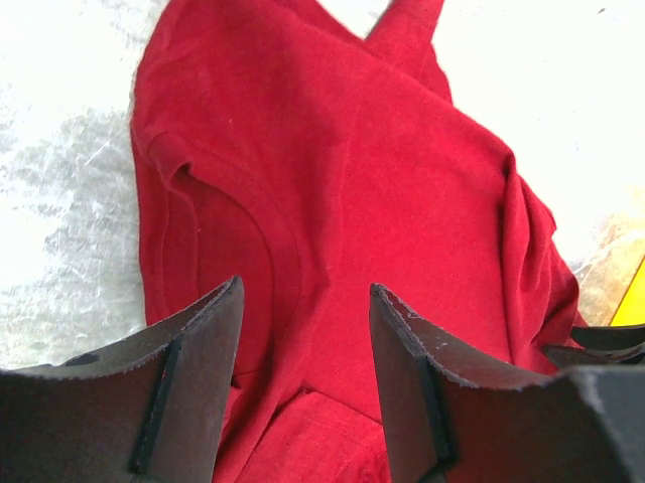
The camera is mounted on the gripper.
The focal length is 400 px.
Prompt: How far off is the surface at (612, 336) from whoever took this picture? Use cm. Format: JSON
Response: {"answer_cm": 43.1}

Prompt: Which is nearer to the camera, would you say: the surface at (226, 277) or the surface at (195, 25)? Format: JSON
Response: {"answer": "surface at (195, 25)"}

Prompt: Has the surface at (425, 111) got more than 60 centimeters of space between it and the camera? Format: JSON
Response: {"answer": false}

Prompt: What's the camera's distance to the surface at (403, 157)? Use cm. Format: JSON
Response: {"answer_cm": 29.0}

Prompt: Give me the range from the camera to the surface at (83, 256). Use cm. Format: JSON
Response: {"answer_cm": 21.7}

